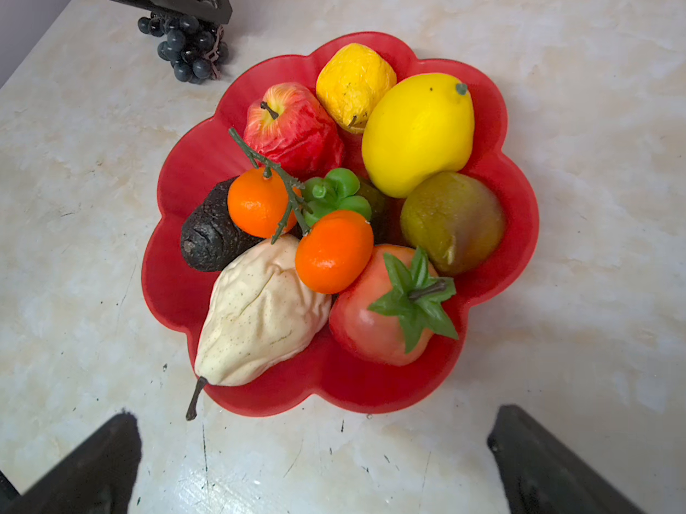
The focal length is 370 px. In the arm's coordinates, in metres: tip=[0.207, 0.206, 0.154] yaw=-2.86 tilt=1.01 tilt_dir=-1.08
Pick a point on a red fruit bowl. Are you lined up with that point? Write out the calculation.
Red fruit bowl: pixel (361, 386)
Spot straight below the gripper: (396, 441)
Gap right in the image ≈ -0.010 m
Gap up in the image ≈ 0.023 m
Image right, in the arm's axes = (cos(yaw), sin(yaw)) = (cos(-2.86), sin(-2.86)) = (-0.961, -0.278)
Image up, in the arm's axes = (-sin(yaw), cos(yaw)) = (0.278, -0.961)
Move = gap right × image right + gap up × image up = -0.010 × (-0.961, -0.278) + 0.023 × (0.278, -0.961) = (0.016, -0.019) m
Goal = tip + move = (0.207, 0.206) + (0.016, -0.019) = (0.223, 0.187) m
Distance to move = √(0.016² + (-0.019)²) = 0.025 m
Lined up (within 0.02 m)? 0.025 ≥ 0.02, so no
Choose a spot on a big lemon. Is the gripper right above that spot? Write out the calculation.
Big lemon: pixel (419, 126)
Spot straight below the gripper: (396, 441)
Gap right in the image ≈ 0.036 m
Gap up in the image ≈ 0.140 m
Image right, in the arm's axes = (cos(yaw), sin(yaw)) = (cos(-2.86), sin(-2.86)) = (-0.961, -0.278)
Image up, in the arm's axes = (-sin(yaw), cos(yaw)) = (0.278, -0.961)
Move = gap right × image right + gap up × image up = 0.036 × (-0.961, -0.278) + 0.140 × (0.278, -0.961) = (0.004, -0.145) m
Goal = tip + move = (0.207, 0.206) + (0.004, -0.145) = (0.211, 0.061) m
Distance to move = √(0.004² + (-0.145)²) = 0.145 m
Lined up (within 0.02 m)? 0.145 ≥ 0.02, so no
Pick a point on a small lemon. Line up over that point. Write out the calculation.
Small lemon: pixel (357, 76)
Spot straight below the gripper: (396, 441)
Gap right in the image ≈ 0.003 m
Gap up in the image ≈ 0.200 m
Image right, in the arm's axes = (cos(yaw), sin(yaw)) = (cos(-2.86), sin(-2.86)) = (-0.961, -0.278)
Image up, in the arm's axes = (-sin(yaw), cos(yaw)) = (0.278, -0.961)
Move = gap right × image right + gap up × image up = 0.003 × (-0.961, -0.278) + 0.200 × (0.278, -0.961) = (0.053, -0.193) m
Goal = tip + move = (0.207, 0.206) + (0.053, -0.193) = (0.260, 0.013) m
Distance to move = √(0.053² + (-0.193)²) = 0.200 m
Lined up already (within 0.02 m)? 0.200 ≥ 0.02, so no
